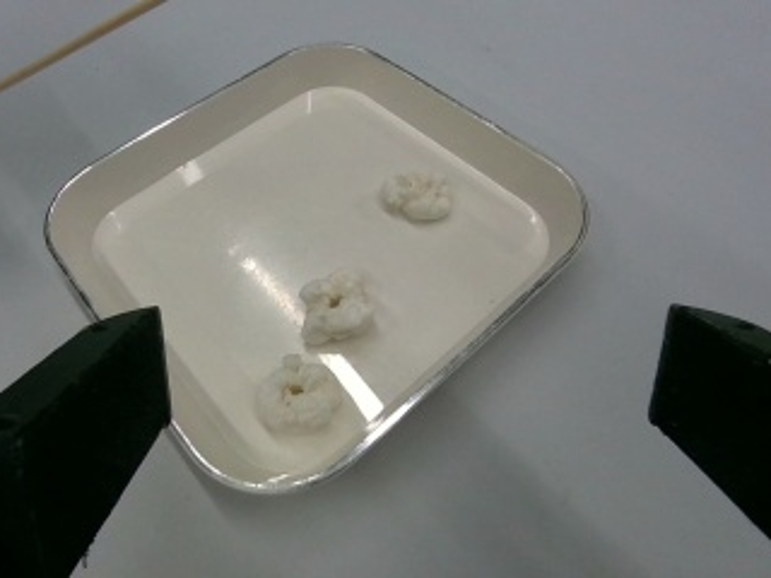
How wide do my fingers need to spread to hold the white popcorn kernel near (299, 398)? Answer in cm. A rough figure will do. 2
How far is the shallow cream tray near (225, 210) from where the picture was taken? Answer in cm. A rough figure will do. 20
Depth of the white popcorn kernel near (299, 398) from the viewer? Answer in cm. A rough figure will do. 15
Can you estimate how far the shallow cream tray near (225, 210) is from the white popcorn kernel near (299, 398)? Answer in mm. 90
